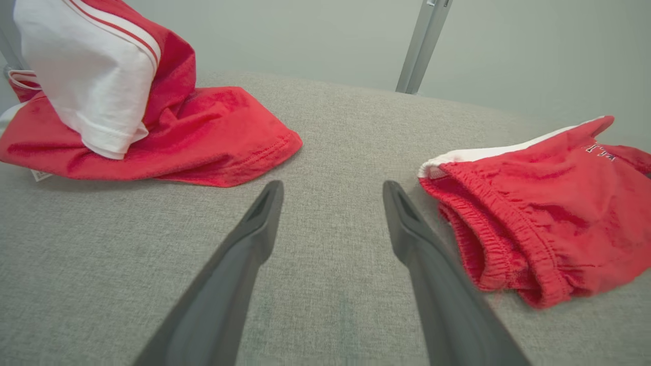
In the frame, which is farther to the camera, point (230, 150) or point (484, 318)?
point (230, 150)

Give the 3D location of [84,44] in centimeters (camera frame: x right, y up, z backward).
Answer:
(-16.5, 9.0, -16.1)

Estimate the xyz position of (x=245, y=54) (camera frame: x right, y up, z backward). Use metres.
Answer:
(-0.216, 0.331, -0.674)

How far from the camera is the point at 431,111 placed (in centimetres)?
35.8

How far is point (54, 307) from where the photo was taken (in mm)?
136

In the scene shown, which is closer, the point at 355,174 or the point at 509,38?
the point at 355,174

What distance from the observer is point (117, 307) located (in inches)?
5.57

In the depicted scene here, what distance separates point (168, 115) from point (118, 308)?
167 mm

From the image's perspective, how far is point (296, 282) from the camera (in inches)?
6.38

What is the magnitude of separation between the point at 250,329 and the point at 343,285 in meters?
0.062

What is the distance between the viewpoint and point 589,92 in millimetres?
706

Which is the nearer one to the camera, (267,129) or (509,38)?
(267,129)

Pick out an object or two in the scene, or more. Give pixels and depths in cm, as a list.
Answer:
- metal post [424,40]: 64.2 cm
- shorts [539,203]: 17.6 cm

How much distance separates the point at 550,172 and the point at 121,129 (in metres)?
0.358

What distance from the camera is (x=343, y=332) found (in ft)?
0.480

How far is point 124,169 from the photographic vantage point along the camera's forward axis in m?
0.192

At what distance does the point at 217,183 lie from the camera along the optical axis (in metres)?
0.207

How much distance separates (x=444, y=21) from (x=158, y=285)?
765mm
